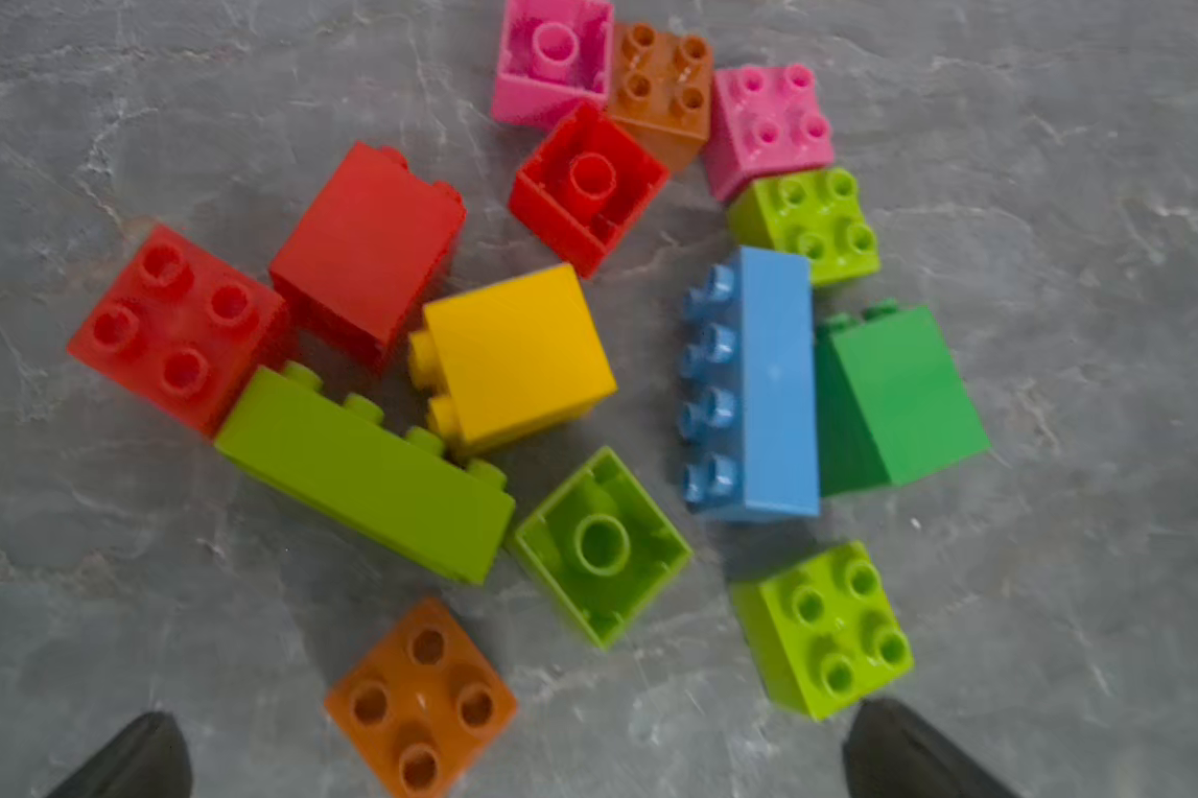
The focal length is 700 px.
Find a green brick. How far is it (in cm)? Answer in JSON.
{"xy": [318, 448], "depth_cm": 15.1}
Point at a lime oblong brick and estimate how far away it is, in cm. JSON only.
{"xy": [819, 623], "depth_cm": 16.9}
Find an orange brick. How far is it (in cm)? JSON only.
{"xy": [422, 705], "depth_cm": 15.3}
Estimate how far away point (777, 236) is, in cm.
20.4
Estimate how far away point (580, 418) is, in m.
0.20
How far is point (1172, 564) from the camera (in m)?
0.22
